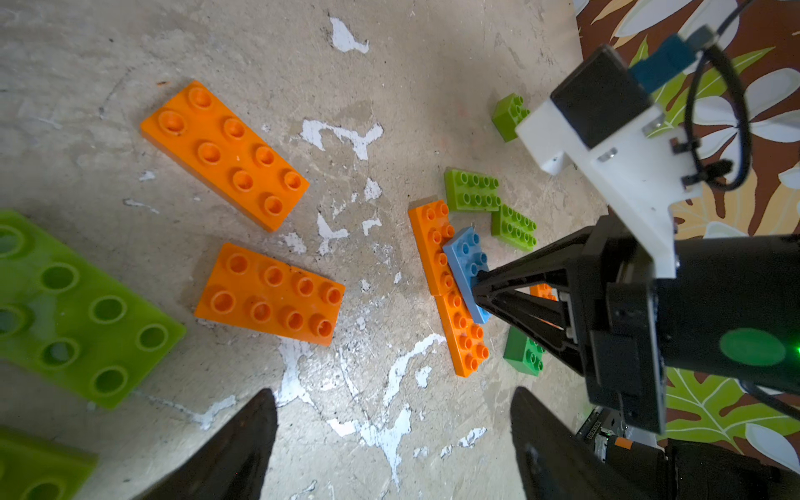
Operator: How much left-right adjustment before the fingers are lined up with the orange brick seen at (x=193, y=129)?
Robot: Close to 3.4 inches left.
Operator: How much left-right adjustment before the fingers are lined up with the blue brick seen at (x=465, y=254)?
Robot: Close to 2.0 inches right.
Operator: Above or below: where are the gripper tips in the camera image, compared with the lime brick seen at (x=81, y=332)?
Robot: In the camera image, the gripper tips are below the lime brick seen at (x=81, y=332).
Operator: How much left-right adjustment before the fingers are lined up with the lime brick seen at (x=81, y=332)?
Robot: Close to 4.1 inches left.
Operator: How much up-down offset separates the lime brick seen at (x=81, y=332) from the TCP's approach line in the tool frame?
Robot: Shift 0.9 inches up to line up.
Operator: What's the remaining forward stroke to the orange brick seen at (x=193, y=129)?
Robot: 2.6 inches forward.
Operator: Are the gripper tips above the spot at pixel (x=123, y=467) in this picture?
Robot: Yes.
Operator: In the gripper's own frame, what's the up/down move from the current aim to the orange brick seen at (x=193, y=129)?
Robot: Roughly 3.0 inches up.
